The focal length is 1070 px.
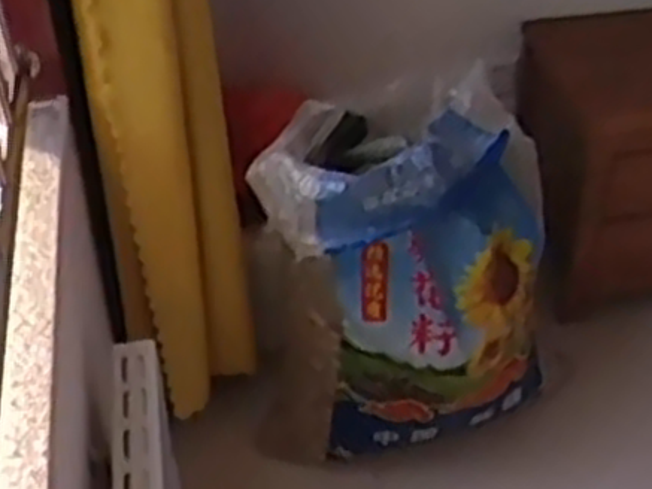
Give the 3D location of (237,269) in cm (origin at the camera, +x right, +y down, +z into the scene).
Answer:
(-14.6, 4.1, 178.8)

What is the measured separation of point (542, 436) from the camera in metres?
1.961

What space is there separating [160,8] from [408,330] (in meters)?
0.585

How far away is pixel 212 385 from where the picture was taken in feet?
6.115

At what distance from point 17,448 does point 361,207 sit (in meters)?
0.629

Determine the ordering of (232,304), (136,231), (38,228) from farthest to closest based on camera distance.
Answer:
(232,304) → (136,231) → (38,228)

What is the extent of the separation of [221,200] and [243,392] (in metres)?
0.389

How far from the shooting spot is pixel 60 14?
4.863 feet

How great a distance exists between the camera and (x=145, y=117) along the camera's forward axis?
153.5 cm

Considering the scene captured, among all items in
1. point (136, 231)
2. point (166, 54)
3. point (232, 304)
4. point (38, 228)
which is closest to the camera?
point (38, 228)

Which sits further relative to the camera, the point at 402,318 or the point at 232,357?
the point at 232,357

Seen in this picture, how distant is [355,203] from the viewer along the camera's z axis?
1496 mm

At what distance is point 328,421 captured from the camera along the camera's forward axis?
1744mm

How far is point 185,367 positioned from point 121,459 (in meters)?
0.484

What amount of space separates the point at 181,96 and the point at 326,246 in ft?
0.987

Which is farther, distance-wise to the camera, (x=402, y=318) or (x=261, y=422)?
(x=261, y=422)

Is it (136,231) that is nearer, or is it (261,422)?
(136,231)

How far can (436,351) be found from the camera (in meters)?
1.625

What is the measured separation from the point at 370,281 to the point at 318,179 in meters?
0.187

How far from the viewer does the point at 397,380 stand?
1655 mm

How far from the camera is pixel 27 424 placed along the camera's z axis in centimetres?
105.5

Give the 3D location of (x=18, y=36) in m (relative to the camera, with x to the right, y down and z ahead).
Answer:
(-0.410, -0.277, 1.437)

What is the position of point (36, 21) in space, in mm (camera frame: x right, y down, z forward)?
(-386, -297, 1437)
